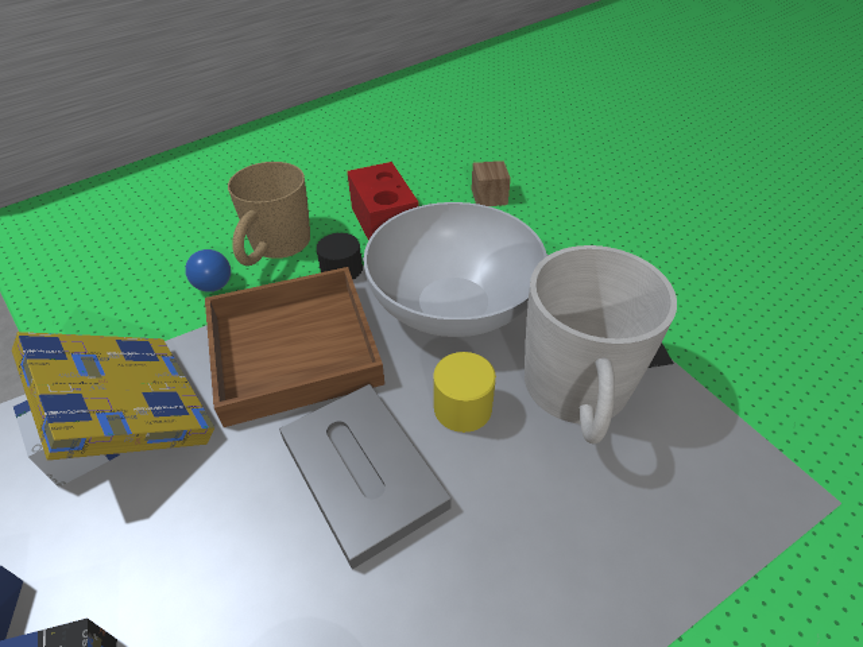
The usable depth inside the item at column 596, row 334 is 4 inches.
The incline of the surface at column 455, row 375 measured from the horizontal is 0 deg.
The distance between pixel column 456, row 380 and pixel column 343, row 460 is 4 inches.
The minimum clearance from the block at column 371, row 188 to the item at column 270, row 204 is 2 inches.
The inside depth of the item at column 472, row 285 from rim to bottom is 2 inches.
